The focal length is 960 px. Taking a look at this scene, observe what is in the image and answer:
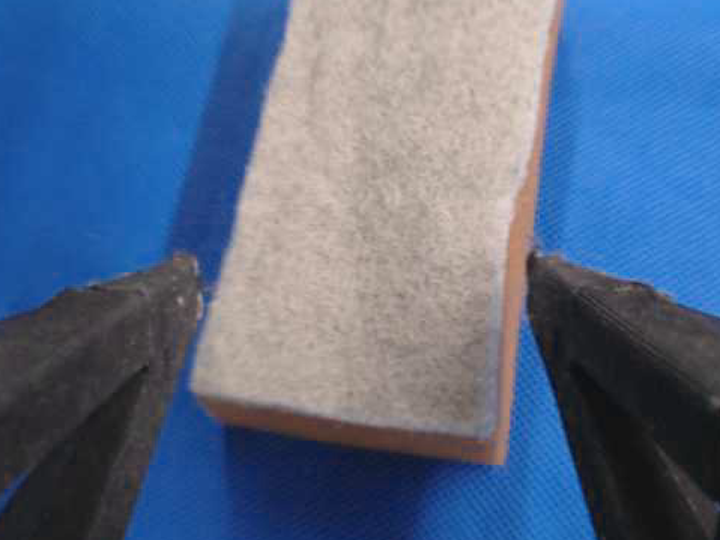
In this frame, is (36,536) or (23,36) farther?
(23,36)

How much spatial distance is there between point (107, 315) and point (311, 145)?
53 mm

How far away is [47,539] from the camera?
125 mm

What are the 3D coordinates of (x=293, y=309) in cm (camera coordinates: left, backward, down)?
(1.1, -15.5, 0.6)

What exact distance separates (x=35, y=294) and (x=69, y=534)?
0.083 metres

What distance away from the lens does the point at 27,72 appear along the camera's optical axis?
217 millimetres

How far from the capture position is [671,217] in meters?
0.190

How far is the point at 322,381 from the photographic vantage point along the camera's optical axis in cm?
15.0

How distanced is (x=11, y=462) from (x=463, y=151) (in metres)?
0.090

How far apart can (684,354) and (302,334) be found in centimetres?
6.4

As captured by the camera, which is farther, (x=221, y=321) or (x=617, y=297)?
(x=221, y=321)

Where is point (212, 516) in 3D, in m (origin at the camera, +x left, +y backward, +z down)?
(0.028, -0.180, 0.046)

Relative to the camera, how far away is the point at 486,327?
149mm

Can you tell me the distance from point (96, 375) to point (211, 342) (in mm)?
36

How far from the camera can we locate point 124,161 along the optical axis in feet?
0.677

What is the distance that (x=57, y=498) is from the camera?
0.426 ft

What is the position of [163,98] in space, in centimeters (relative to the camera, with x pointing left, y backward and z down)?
(4.4, -21.2, -3.8)

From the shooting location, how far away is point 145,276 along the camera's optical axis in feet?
0.484

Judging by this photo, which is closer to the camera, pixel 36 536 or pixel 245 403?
pixel 36 536

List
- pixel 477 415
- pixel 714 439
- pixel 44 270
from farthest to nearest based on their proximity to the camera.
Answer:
pixel 44 270 > pixel 477 415 > pixel 714 439

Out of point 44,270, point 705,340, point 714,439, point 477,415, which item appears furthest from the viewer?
point 44,270

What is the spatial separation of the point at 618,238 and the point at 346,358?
2.70 inches

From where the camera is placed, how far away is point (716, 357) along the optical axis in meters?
0.108
